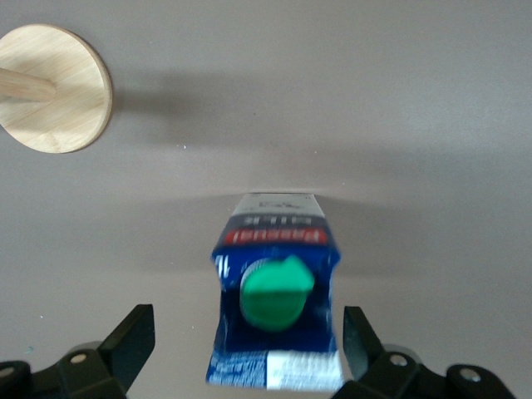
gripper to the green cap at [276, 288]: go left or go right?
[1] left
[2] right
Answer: [2]
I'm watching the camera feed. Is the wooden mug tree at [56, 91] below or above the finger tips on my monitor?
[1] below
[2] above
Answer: [2]
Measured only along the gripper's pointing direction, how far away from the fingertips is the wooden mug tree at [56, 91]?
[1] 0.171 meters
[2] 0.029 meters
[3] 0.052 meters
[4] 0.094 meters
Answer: [1]
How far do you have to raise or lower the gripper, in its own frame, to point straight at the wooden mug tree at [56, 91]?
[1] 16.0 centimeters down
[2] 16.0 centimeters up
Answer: [2]
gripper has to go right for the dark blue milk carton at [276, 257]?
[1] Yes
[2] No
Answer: [1]
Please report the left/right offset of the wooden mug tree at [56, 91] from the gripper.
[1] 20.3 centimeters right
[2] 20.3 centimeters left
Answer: [2]
